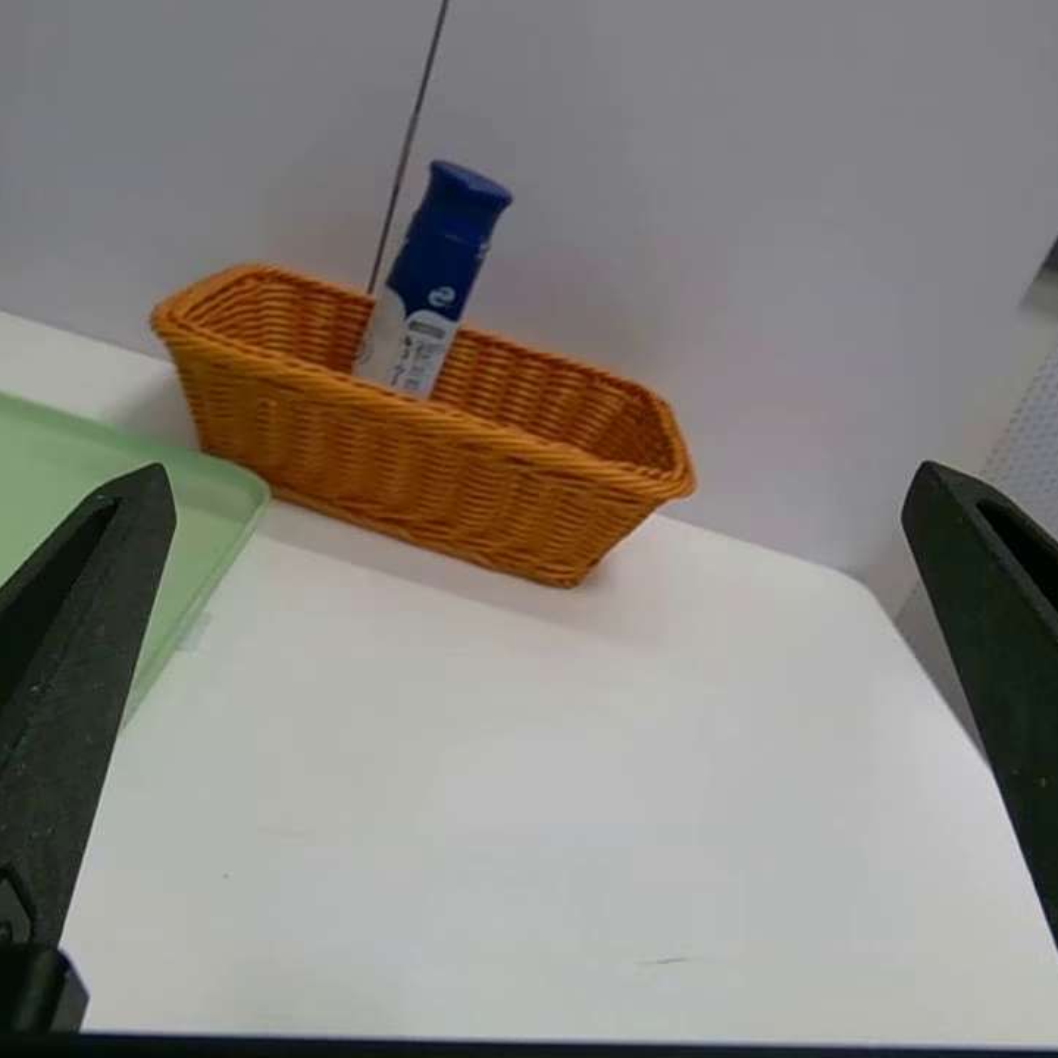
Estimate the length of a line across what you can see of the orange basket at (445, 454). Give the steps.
True span ~ 25.9 cm
Edge pixels: (165, 346), (661, 506)
Span in pixels = sqrt((661 - 165)**2 + (506 - 346)**2) = 521 px
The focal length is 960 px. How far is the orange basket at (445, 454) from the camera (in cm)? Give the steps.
Depth = focal length * true span / span in pixels = 960 * 25.9 / 521 = 47.7 cm
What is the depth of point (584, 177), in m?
0.609
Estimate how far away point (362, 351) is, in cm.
56.3
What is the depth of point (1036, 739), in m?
0.097
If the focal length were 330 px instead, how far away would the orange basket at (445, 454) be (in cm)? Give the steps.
Depth = focal length * true span / span in pixels = 330 * 25.9 / 521 = 16.4 cm
